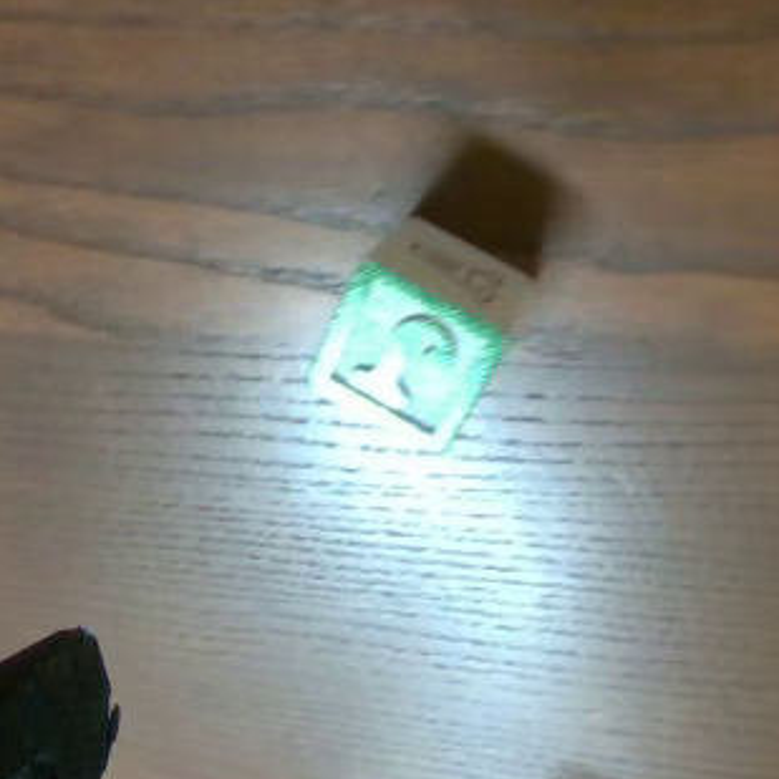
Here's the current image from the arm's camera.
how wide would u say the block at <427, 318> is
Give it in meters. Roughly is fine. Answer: 0.03
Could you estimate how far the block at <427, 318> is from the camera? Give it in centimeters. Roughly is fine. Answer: 14
